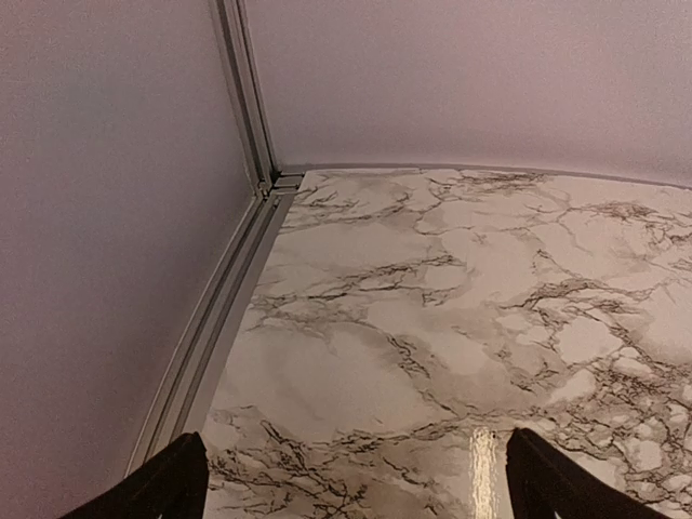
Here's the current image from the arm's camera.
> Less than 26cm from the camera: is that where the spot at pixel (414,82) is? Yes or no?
No
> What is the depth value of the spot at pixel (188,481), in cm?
Approximately 8.0cm
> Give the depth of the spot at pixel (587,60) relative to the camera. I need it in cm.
Approximately 32.2cm
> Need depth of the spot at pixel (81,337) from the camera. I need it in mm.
Approximately 201mm
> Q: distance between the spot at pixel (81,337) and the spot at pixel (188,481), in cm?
Approximately 18.7cm
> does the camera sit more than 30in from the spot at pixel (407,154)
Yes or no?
No
